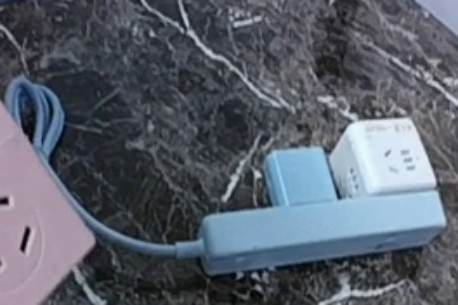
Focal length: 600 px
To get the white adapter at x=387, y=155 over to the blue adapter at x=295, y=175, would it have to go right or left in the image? left
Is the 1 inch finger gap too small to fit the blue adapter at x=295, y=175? yes
